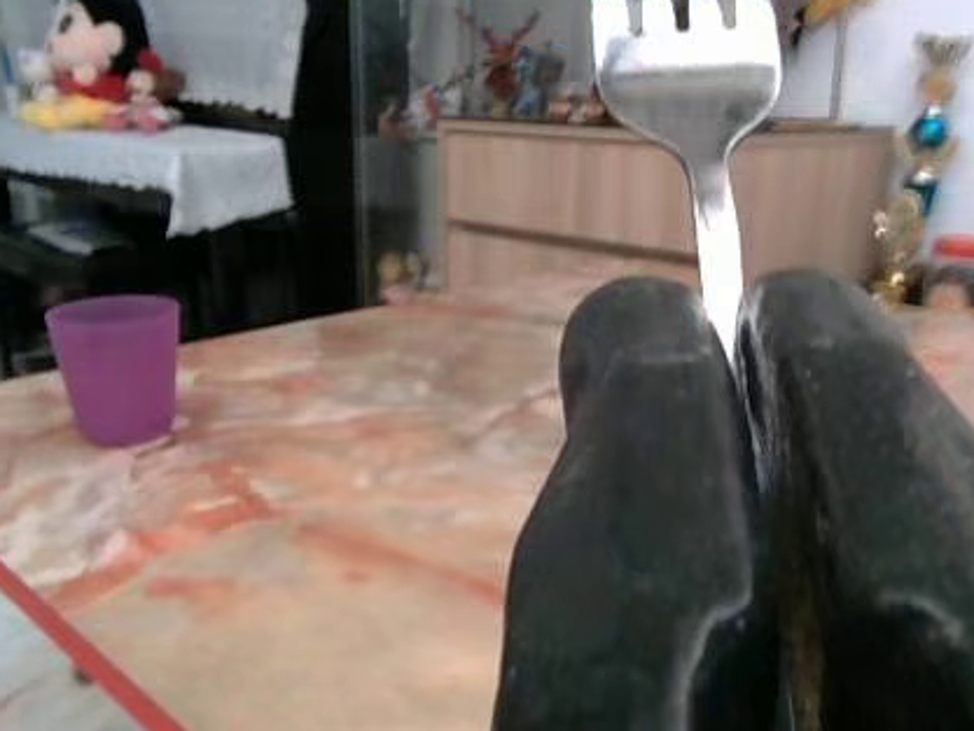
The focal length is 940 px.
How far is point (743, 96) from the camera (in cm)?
11.6
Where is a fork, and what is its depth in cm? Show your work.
Pixel: (694, 85)
Opposite edges: (597, 74), (779, 60)
Apparent span = sqrt((779 - 597)^2 + (74 - 60)^2) = 183 px
Actual span: about 2.3 cm
Distance from the camera = focal length * actual span / apparent span = 940 * 2.3 / 183 = 11.8 cm
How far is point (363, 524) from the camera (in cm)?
49.6
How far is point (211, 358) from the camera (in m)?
0.75
